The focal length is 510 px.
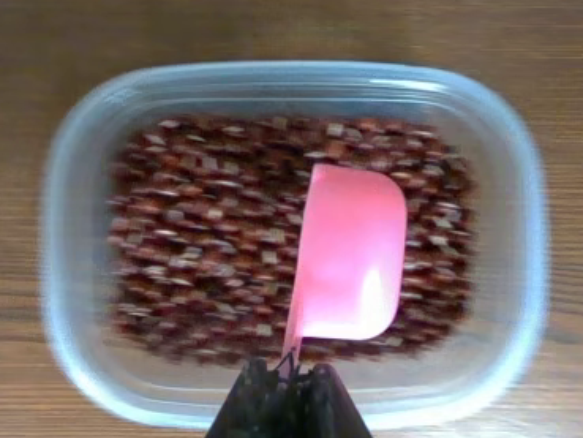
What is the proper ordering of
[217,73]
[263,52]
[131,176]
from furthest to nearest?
[263,52]
[131,176]
[217,73]

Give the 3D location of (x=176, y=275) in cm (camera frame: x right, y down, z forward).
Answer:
(-4.3, 2.1, 19.2)

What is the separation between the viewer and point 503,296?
17.5cm

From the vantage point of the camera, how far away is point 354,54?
24.3cm

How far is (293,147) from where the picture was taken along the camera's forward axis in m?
0.192

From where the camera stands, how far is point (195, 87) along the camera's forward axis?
16.9 cm

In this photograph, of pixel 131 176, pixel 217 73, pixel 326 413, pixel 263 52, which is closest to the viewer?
pixel 326 413

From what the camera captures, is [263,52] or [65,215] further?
[263,52]

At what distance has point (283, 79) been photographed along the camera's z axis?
0.169 metres

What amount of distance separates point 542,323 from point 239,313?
0.482 ft

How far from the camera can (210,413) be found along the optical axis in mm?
166

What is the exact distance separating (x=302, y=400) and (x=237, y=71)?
0.116 metres

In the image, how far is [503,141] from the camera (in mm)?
169

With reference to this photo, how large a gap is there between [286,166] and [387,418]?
9.3cm

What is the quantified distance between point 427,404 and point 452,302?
0.042 metres

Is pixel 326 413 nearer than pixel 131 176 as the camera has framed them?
Yes

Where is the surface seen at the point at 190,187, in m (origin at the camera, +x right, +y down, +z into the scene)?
(-0.037, -0.012, 0.191)

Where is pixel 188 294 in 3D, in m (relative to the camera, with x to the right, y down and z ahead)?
(-0.038, 0.028, 0.192)

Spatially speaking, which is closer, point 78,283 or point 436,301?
point 78,283

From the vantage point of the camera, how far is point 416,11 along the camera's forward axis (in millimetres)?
244

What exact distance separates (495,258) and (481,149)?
0.039m

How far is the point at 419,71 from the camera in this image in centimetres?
16.6

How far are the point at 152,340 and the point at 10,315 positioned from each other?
94 mm
